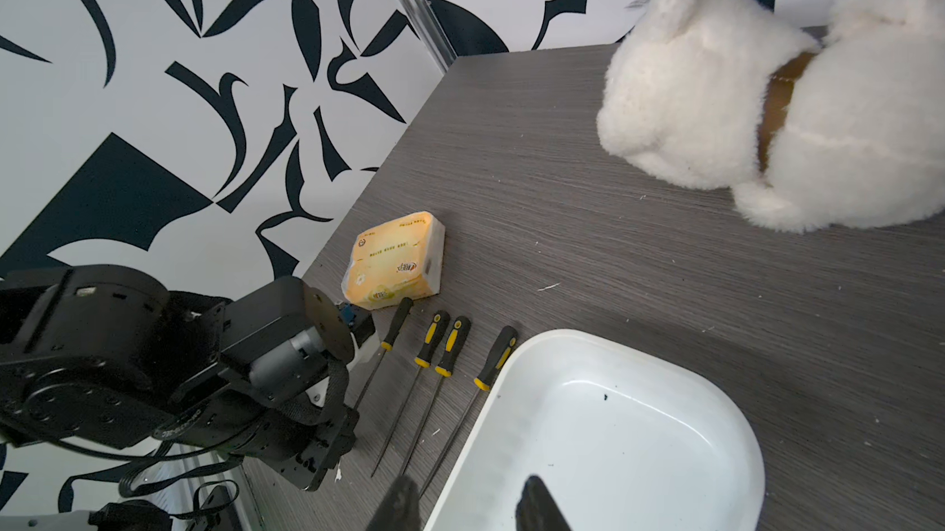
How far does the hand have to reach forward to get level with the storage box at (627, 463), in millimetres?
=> about 128 millimetres
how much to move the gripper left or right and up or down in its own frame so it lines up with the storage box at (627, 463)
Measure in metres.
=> 0.110 metres to the right, then 0.148 metres down
